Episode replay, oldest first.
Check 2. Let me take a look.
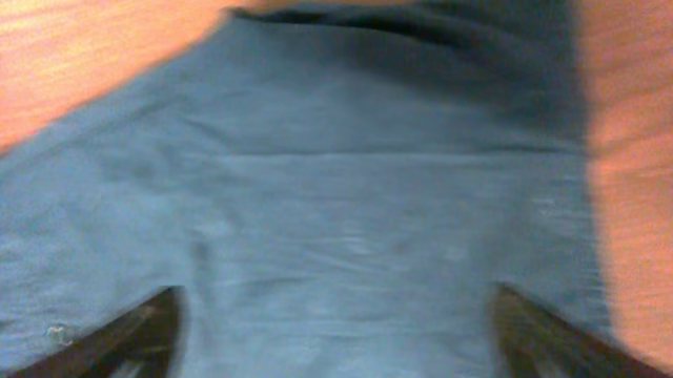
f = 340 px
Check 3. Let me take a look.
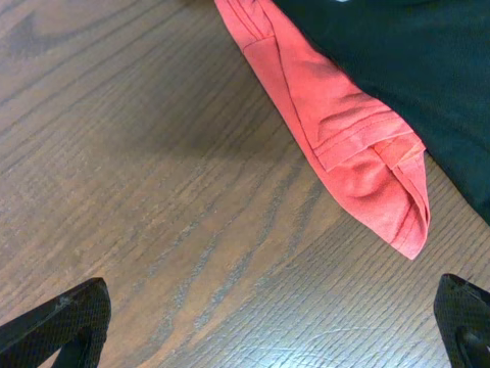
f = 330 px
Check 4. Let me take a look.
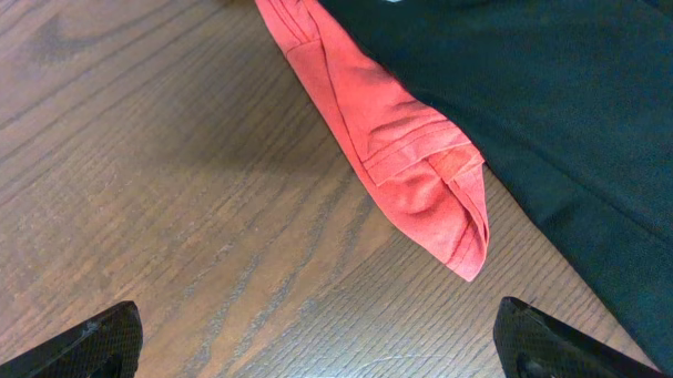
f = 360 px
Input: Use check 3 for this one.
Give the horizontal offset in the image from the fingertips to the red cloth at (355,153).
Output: 55 millimeters right
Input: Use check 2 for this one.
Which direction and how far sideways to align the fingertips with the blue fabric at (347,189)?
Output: 8 millimeters right
